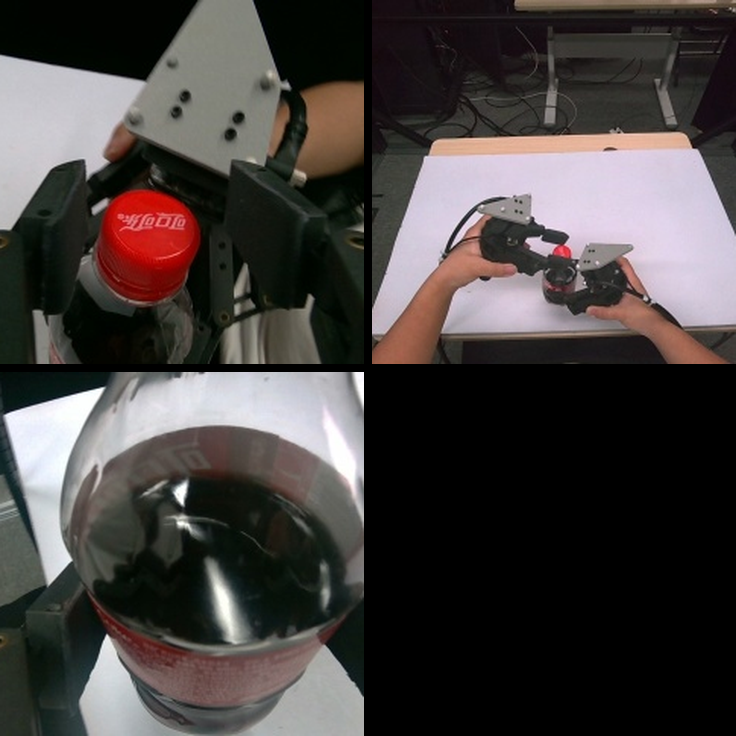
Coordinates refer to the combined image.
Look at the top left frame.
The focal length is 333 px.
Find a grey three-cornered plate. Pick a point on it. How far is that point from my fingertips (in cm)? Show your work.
Where the fingertips would meet: pixel (165, 189), depth ≈ 11.2 cm
Grey three-cornered plate: pixel (205, 85), depth ≈ 15.5 cm
Ahead = object depth - fingertip depth = 15.5 - 11.2 = 4.3 cm
Right of the fingertips ≈ 2.2 cm
Down from the fingertips ≈ -4.8 cm
Straight-line distance = √(ahead² + right² + down²) = √(4.3² + 2.2² + (-4.8)²) = 6.8 cm
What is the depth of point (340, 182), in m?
0.46
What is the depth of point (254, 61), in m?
0.15
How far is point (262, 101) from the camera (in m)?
0.15
